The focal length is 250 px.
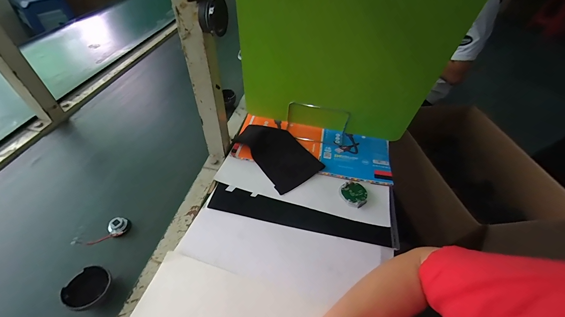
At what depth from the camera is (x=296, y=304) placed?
399 millimetres

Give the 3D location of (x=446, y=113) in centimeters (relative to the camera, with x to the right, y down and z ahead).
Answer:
(68.9, -18.9, 105.4)

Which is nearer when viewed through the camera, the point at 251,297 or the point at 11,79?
the point at 251,297

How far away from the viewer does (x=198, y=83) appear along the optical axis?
1.486ft

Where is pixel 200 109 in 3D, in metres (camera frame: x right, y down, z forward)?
(-0.164, -0.098, 0.500)

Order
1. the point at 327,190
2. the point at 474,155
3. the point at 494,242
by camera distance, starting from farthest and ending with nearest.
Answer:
1. the point at 474,155
2. the point at 494,242
3. the point at 327,190

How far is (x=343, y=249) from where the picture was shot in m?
0.452

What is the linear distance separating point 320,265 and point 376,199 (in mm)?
192

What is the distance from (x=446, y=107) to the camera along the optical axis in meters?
1.036

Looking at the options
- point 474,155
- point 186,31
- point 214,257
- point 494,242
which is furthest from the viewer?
point 474,155

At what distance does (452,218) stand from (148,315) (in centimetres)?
81.0

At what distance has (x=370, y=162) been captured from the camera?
59.4 cm

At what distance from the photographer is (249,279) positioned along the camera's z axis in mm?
417

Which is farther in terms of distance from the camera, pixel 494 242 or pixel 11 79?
pixel 494 242

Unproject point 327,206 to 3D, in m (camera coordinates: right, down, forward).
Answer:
(0.092, 0.098, 0.509)

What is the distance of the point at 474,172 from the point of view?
1.100 m

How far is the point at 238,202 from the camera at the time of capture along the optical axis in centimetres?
50.1

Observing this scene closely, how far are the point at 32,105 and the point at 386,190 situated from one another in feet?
2.798

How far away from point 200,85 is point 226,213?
9.55 inches

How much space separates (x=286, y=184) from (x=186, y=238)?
220mm

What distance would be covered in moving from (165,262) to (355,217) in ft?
1.160

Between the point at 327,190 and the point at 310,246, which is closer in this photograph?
the point at 310,246

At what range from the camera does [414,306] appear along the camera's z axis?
359 mm
